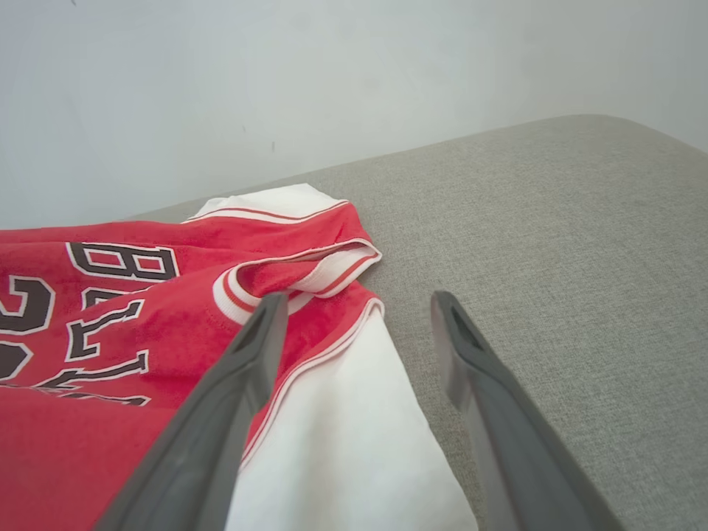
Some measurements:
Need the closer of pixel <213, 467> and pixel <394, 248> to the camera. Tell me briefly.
The nearer one is pixel <213, 467>.

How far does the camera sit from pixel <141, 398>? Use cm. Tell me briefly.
The camera is 18.2 cm from pixel <141, 398>.

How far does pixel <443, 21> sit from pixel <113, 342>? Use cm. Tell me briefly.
I'd say 50.6 cm.

